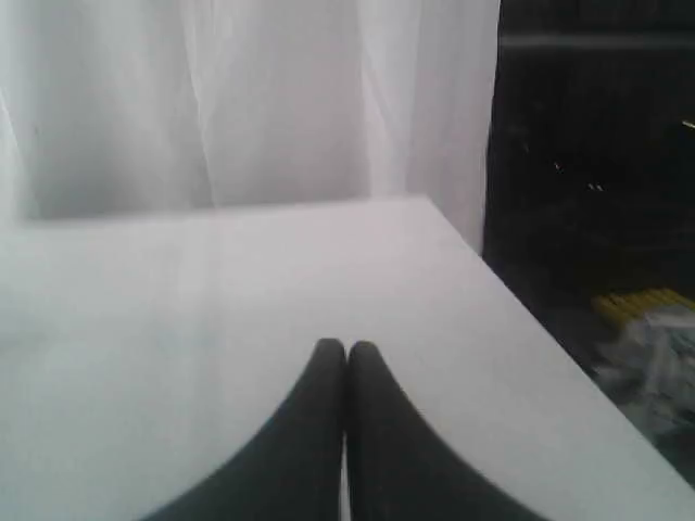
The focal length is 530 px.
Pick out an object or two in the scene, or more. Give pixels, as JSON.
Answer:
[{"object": "table", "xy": [162, 314]}]

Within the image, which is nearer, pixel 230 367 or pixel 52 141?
pixel 230 367

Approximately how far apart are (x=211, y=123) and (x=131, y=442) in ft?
1.594

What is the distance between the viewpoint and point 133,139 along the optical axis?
0.733m

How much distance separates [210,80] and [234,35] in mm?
68

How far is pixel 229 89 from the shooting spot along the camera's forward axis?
716 mm

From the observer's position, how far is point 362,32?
674mm

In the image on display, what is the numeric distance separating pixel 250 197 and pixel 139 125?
0.176 meters

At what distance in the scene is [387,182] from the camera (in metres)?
0.790

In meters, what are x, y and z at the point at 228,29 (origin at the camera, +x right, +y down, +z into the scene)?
(-0.148, -0.261, 0.680)

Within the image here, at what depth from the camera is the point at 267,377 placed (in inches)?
15.53

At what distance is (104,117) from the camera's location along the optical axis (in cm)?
71.7

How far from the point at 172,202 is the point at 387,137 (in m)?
0.323

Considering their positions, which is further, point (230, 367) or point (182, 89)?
point (182, 89)

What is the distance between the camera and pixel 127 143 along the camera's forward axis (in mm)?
735

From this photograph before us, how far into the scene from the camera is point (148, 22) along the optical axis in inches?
26.37

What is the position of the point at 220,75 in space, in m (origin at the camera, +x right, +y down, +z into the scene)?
(-0.164, -0.212, 0.707)

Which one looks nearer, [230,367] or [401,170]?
[230,367]
